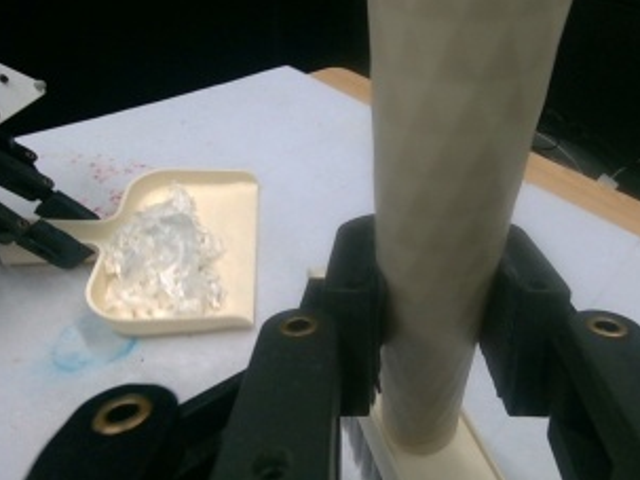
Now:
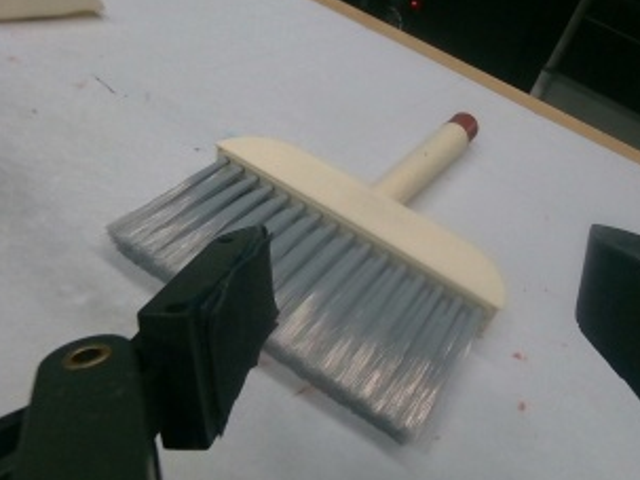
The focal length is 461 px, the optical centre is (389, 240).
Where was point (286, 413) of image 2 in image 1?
out of view
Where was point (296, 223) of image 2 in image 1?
out of view
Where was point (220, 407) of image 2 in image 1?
on the gripper
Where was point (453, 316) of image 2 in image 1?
out of view
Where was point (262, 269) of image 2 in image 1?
on the gripper
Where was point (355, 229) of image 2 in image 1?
out of view
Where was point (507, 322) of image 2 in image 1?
out of view
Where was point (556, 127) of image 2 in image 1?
out of view
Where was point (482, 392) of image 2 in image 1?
out of view
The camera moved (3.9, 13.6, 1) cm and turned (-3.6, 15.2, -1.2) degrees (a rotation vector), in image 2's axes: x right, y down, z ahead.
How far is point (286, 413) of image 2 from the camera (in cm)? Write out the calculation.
Match in image 1: out of view, so can't triangulate
Depth ~ 16.4 cm
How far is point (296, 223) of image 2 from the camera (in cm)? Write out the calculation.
Match in image 1: out of view, so can't triangulate
Depth ~ 21.4 cm
